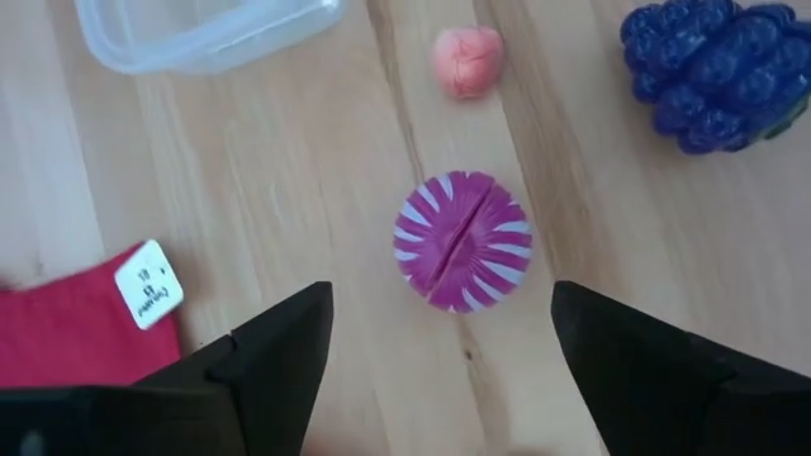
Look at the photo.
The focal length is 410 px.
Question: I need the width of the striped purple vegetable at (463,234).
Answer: 0.049 m.

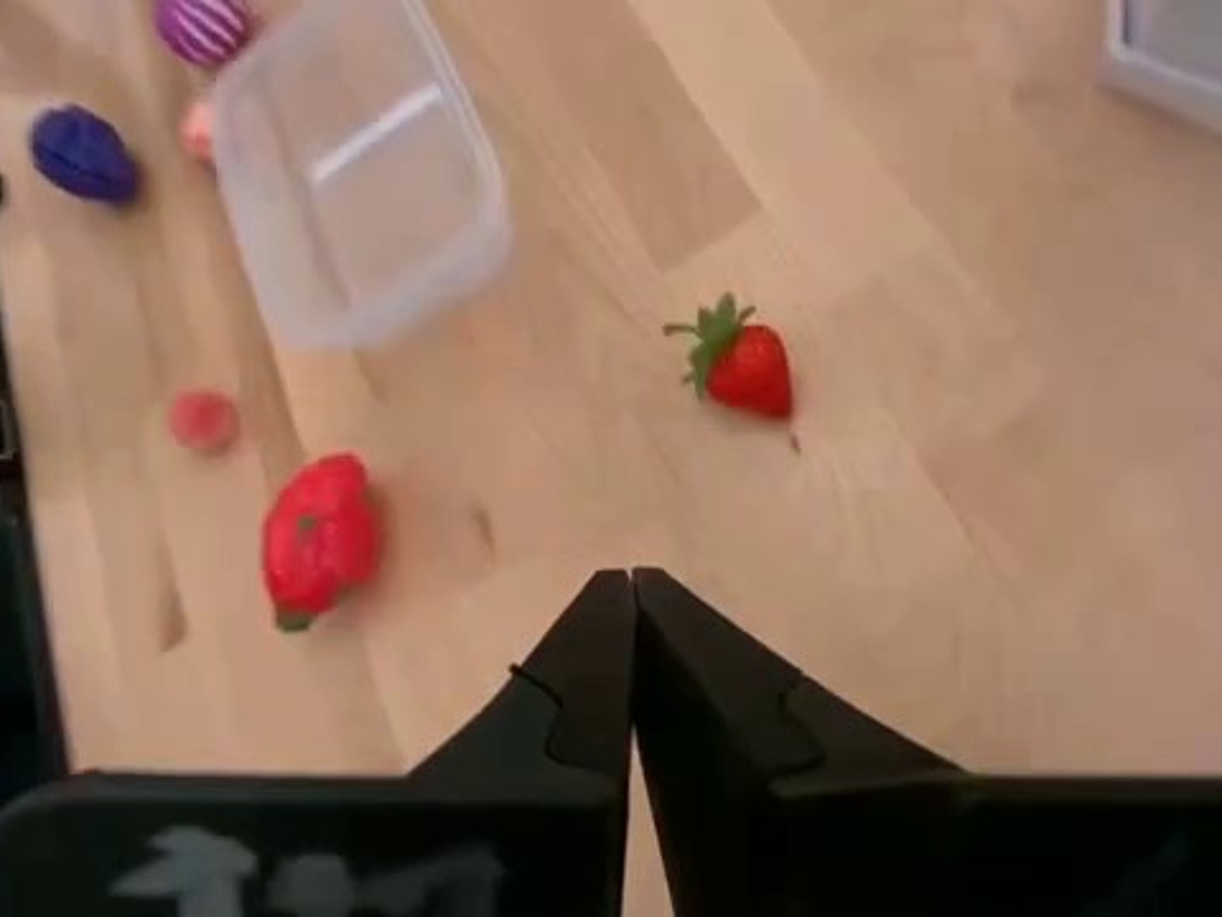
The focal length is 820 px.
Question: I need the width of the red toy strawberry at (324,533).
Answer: 0.048 m.

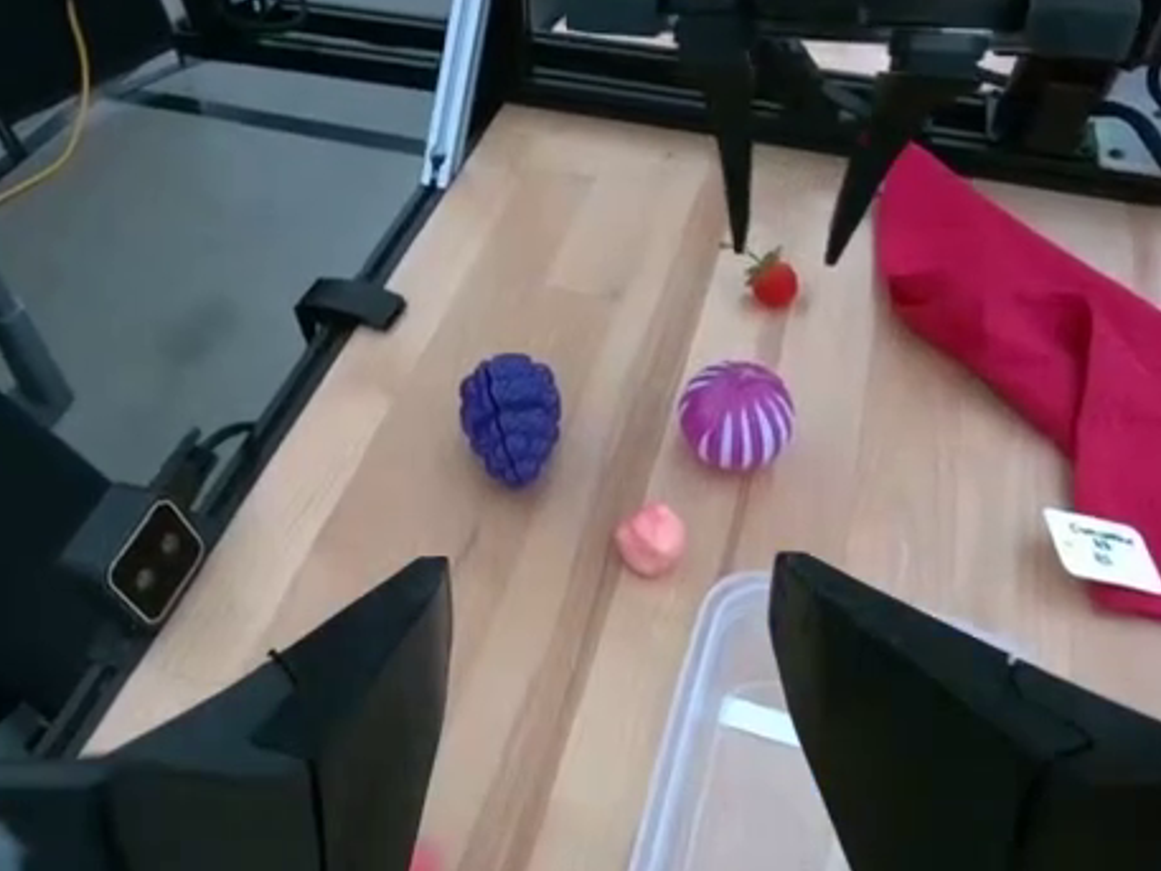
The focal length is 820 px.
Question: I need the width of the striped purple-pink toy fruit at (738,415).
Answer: 0.052 m.

